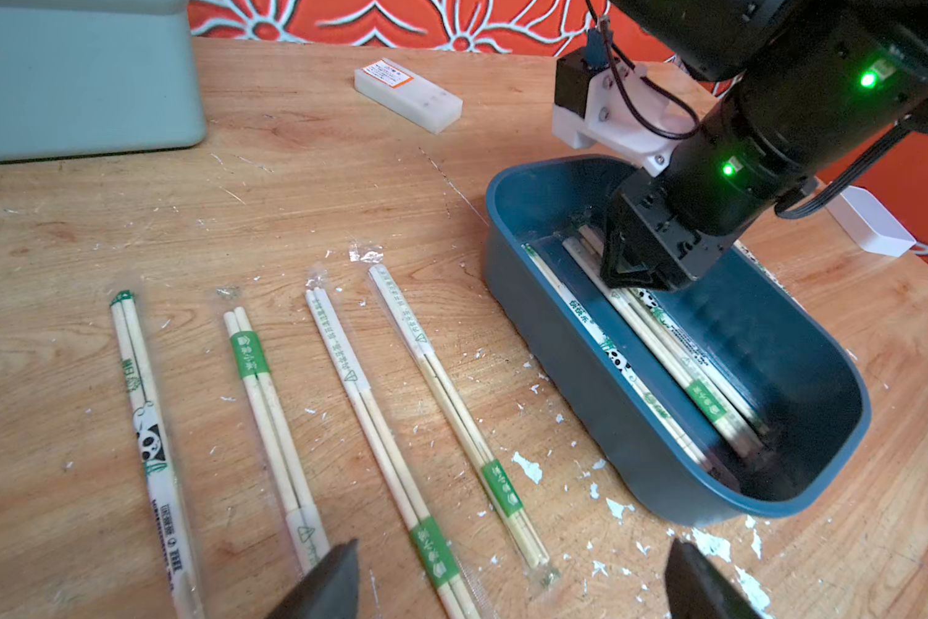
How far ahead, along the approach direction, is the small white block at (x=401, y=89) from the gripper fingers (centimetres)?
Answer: 39.1 centimeters
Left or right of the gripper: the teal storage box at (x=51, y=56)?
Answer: left
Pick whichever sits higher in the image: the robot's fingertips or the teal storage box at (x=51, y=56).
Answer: the teal storage box at (x=51, y=56)
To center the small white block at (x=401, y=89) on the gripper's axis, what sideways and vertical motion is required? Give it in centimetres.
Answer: 10.2 centimeters to the left / 9.8 centimeters up
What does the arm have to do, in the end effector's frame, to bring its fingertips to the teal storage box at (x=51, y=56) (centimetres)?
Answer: 25.0 centimeters to the left / 10.9 centimeters up / 20.2 centimeters forward
